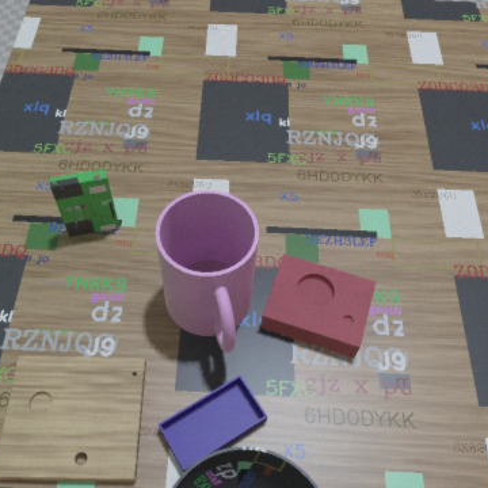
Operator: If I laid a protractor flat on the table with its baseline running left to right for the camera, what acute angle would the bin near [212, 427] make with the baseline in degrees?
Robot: About 33°
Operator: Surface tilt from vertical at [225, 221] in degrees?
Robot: About 0°
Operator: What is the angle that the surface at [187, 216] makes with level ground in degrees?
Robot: About 90°
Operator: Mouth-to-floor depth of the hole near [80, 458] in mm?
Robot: About 10 mm
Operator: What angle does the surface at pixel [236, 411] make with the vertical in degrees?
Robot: About 90°
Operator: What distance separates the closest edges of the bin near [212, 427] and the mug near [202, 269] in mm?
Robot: About 24 mm
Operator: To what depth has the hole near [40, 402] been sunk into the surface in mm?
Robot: About 4 mm
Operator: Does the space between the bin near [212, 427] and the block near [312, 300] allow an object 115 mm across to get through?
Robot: No
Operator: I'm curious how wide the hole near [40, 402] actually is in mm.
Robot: About 19 mm
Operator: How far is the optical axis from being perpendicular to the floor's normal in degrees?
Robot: About 57°
